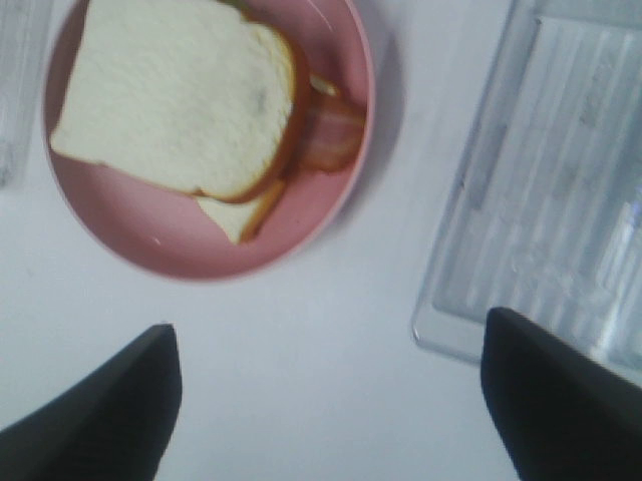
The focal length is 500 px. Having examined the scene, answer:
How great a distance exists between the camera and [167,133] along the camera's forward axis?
0.264 metres

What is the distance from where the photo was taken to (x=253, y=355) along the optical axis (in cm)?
31.9

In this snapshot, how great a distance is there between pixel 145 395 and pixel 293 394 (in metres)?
0.229

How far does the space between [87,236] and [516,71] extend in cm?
28.6

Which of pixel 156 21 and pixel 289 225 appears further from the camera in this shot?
pixel 289 225

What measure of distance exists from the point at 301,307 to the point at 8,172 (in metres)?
0.230

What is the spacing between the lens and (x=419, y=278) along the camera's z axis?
28.8 cm

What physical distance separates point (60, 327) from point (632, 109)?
0.376 meters

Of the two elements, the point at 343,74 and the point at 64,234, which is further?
the point at 64,234

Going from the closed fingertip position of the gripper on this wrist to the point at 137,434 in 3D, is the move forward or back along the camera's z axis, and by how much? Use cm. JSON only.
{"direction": "back", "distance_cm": 2.4}

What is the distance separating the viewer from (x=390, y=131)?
0.936 ft

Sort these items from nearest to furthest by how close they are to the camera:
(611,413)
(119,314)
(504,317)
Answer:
(611,413), (504,317), (119,314)

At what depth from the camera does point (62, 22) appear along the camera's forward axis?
0.984 ft

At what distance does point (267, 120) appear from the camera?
249 millimetres

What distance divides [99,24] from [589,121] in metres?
0.260

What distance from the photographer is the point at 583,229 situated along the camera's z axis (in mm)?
264

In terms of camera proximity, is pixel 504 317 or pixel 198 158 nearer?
pixel 504 317

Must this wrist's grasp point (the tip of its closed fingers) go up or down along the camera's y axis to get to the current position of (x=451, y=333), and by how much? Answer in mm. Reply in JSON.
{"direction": "down", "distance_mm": 32}

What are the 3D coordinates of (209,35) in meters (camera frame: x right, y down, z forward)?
(-0.056, -0.093, 0.251)

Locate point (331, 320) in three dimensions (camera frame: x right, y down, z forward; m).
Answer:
(0.006, 0.060, 0.304)

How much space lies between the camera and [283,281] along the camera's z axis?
1.016 ft

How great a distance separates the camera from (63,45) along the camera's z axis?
0.999 ft

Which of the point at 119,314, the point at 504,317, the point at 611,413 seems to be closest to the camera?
the point at 611,413

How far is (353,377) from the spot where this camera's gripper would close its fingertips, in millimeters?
195

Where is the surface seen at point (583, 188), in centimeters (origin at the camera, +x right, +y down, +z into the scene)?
(13.6, -1.7, 26.2)

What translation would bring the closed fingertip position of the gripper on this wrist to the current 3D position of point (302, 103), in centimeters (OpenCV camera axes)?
(-1.0, -9.1, 13.4)
